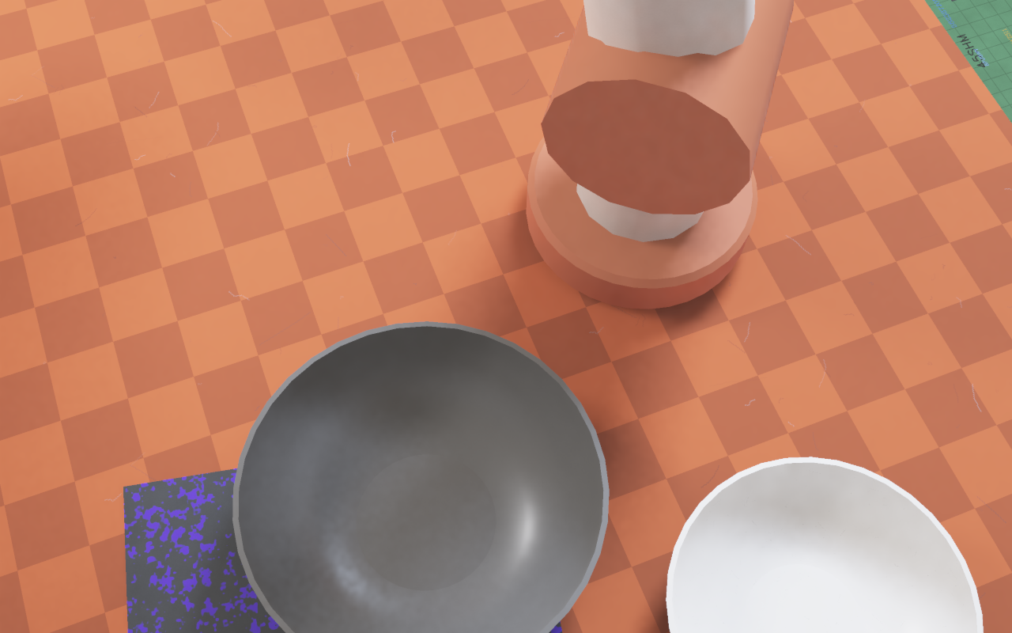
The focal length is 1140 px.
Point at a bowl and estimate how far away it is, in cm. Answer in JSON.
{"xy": [421, 488], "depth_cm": 64.7}
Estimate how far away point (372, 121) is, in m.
0.77
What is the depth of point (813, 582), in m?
0.63
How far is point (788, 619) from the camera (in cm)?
61.9
